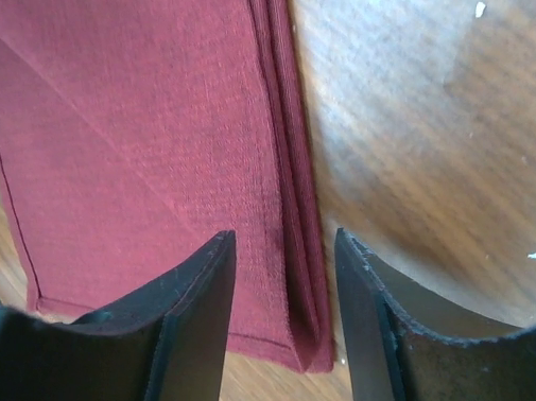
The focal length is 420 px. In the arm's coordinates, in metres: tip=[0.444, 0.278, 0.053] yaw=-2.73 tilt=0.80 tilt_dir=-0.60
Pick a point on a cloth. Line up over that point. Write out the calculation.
Cloth: at (124, 55)
Going straight down, the gripper lands at: (323, 214)
Gap right in the image ≈ -0.104 m
Gap up in the image ≈ 0.069 m
Image right, in the arm's axes = (cos(yaw), sin(yaw)) = (cos(-2.73), sin(-2.73)) = (-0.916, -0.400)
Image up, in the arm's axes = (-sin(yaw), cos(yaw)) = (0.400, -0.916)
Move = gap right * image right + gap up * image up = -0.104 * (-0.916, -0.400) + 0.069 * (0.400, -0.916) = (0.123, -0.022) m
New position = tip + move = (0.444, 0.278) + (0.123, -0.022) = (0.567, 0.256) m
Distance to move = sqrt(0.123^2 + (-0.022)^2) = 0.125 m
Already lined up (within 0.02 m)? 0.125 >= 0.02, so no
